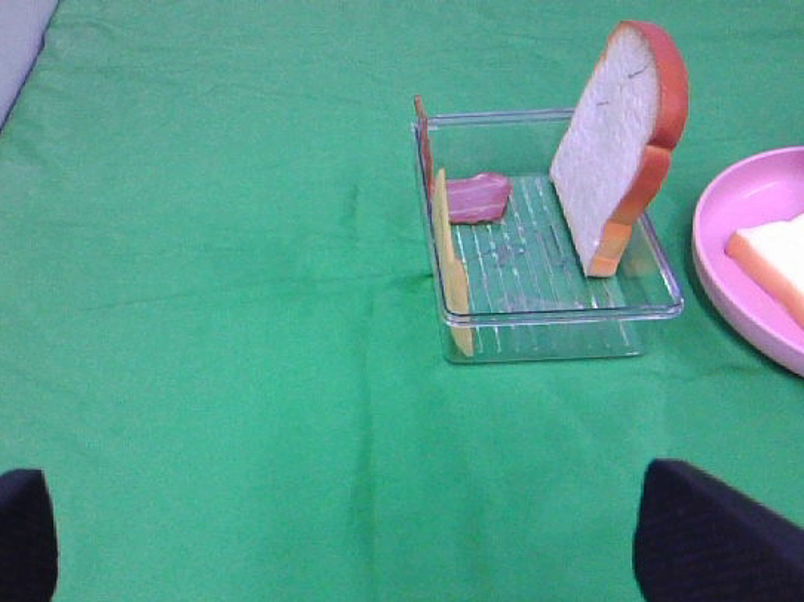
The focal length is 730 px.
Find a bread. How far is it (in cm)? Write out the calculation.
Pixel: (611, 156)
Opposite edges: (575, 245), (667, 34)
Span in pixels = √((667 − 575)² + (245 − 34)²) = 230 px
True span ≈ 13.5 cm
Depth = focal length × true span ÷ span in pixels = 730 × 13.5 ÷ 230 = 42.8 cm
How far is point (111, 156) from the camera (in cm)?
57.6
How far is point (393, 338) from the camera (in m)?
0.453
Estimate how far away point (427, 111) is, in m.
0.606
